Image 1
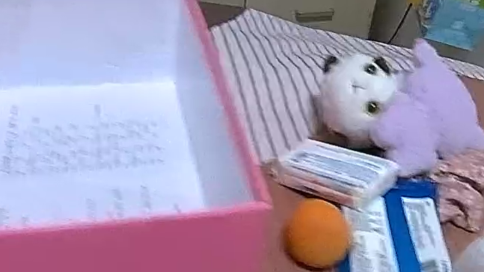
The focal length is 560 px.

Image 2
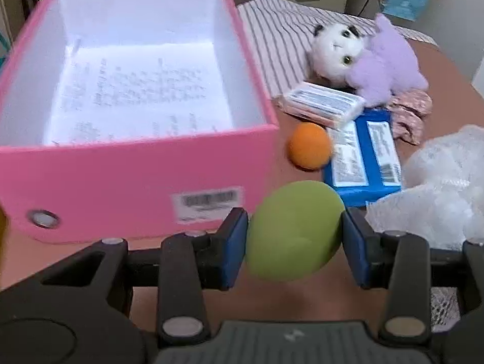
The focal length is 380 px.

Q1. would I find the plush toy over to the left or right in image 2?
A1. right

